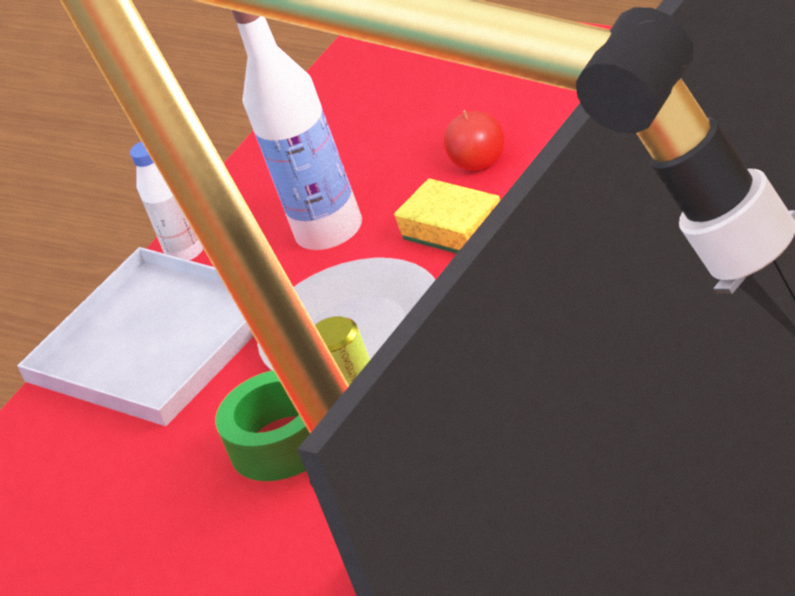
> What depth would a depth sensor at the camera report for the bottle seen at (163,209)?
Somewhere near 11 feet.
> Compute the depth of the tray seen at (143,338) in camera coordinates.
Looks like 11 feet.
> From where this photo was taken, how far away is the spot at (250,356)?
11 feet or so.
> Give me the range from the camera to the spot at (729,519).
It's about 10 feet away.
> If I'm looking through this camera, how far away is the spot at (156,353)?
The depth is 11 feet.
